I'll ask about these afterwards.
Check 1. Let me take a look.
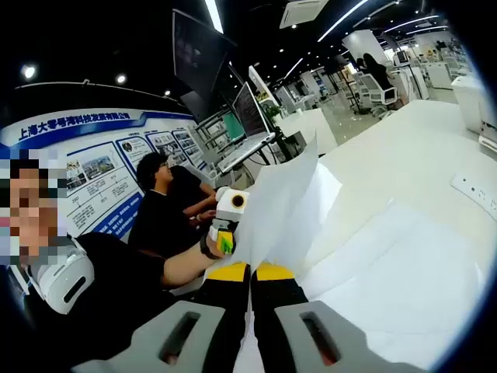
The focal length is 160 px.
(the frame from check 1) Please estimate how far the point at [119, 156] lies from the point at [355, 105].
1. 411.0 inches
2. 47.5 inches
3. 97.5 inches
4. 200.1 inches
4
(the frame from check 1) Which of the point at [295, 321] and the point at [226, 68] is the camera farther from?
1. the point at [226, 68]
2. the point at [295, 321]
1
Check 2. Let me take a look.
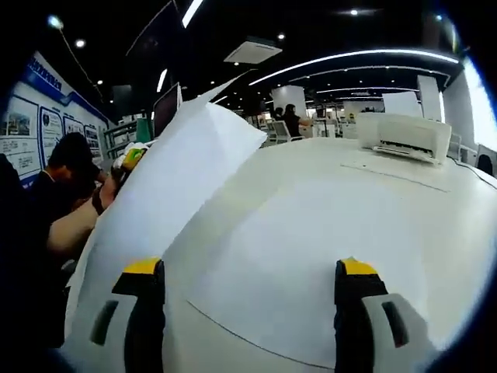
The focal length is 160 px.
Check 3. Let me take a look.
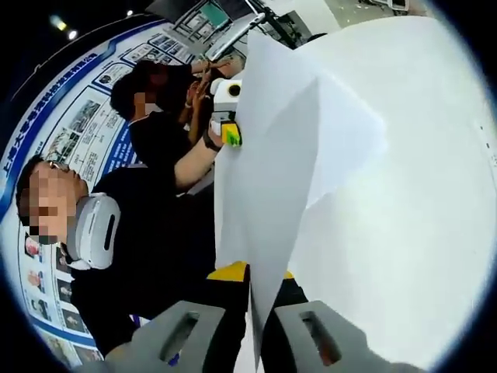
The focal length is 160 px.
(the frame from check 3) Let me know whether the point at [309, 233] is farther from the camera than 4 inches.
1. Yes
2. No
1
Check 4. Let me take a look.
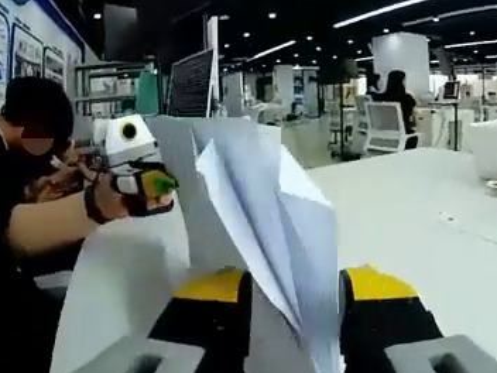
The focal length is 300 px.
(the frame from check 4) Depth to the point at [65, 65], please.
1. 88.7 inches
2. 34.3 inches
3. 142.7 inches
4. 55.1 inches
3
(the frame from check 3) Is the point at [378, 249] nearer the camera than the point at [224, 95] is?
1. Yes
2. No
1
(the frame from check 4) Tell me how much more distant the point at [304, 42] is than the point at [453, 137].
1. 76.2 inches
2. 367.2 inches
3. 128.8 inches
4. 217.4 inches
1
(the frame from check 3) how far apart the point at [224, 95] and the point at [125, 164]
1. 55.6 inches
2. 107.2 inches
1
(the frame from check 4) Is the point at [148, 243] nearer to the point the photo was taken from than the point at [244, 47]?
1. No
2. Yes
2
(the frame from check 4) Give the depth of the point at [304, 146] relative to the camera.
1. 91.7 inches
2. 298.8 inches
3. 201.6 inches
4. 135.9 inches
3
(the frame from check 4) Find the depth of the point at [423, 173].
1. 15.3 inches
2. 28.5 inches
2
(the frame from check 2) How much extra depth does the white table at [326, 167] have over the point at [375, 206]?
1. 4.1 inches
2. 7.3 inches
2
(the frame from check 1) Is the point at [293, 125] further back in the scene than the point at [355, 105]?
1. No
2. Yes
1
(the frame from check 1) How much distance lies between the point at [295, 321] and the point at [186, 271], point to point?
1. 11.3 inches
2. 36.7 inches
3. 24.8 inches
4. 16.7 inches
4
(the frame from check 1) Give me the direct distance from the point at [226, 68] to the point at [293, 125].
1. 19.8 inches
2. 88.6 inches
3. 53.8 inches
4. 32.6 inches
3
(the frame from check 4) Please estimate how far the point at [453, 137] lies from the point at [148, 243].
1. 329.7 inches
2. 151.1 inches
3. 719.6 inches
2
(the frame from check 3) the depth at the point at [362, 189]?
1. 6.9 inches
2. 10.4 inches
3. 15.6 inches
1
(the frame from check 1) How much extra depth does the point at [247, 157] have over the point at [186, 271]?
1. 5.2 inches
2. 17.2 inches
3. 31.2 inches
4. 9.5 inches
4
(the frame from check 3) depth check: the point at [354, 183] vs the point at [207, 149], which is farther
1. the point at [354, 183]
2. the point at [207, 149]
2
